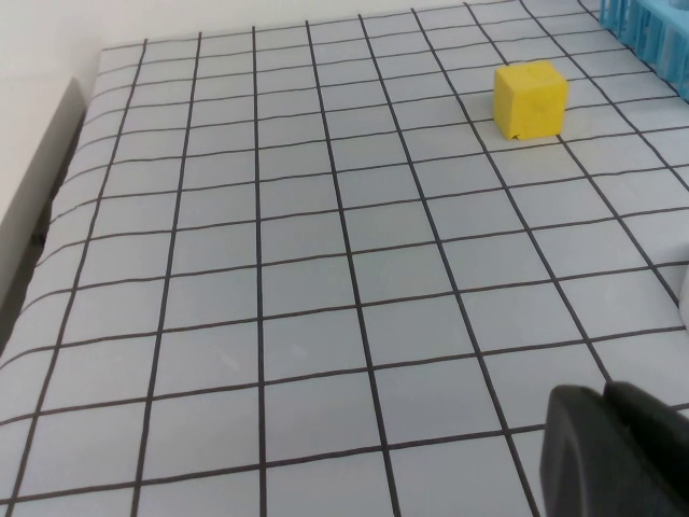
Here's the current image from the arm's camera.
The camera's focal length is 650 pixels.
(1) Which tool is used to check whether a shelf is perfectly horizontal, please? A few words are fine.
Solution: A spirit level
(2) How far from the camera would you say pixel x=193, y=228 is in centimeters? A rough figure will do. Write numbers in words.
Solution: Forty centimetres.
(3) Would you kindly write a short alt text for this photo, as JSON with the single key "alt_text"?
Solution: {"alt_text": "A small block on a white surface with a black grid, seen from a wrist camera"}
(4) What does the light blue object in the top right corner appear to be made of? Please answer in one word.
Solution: Plastic
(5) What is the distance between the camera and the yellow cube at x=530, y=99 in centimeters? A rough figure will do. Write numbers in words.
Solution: Forty-three centimetres.
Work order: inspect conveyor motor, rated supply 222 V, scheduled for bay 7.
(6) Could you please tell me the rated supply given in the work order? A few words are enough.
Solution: 222 V
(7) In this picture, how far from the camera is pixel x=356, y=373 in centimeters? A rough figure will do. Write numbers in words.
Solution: Thirty centimetres.
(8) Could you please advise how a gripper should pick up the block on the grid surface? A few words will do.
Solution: Grip gently on opposite sides.
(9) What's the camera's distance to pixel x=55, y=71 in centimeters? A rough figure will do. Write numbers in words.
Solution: Sixty-five centimetres.
